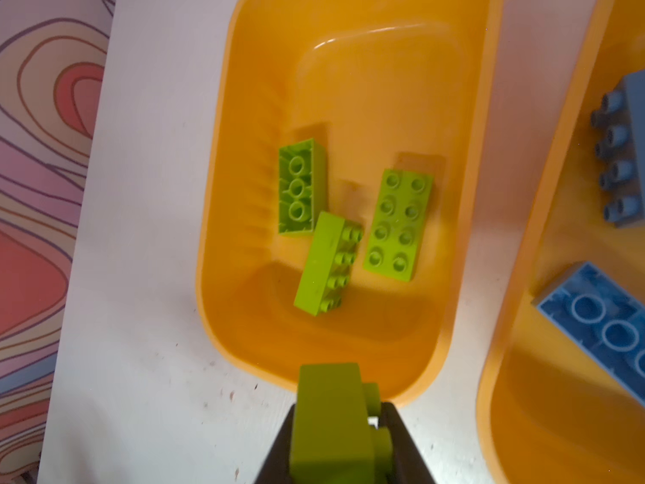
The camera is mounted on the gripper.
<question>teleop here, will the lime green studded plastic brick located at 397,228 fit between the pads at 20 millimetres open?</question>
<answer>No.</answer>
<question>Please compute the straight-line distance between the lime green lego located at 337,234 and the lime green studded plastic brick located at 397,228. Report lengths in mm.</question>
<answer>38 millimetres.</answer>
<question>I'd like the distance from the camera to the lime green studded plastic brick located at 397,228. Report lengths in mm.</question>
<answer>183 millimetres.</answer>
